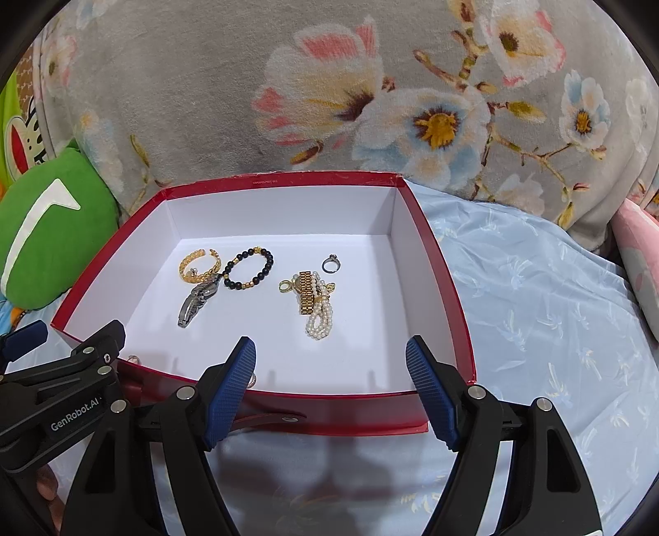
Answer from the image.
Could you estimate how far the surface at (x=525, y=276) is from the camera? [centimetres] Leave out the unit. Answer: 27.8
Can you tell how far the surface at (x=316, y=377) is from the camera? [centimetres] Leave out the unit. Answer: 20.0
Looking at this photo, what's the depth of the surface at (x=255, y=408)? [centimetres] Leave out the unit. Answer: 12.6
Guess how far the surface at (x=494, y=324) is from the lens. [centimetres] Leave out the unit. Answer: 23.7
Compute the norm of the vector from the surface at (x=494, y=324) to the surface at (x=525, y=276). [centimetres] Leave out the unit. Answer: 11.2
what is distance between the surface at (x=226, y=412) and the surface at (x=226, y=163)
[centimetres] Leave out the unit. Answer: 38.5
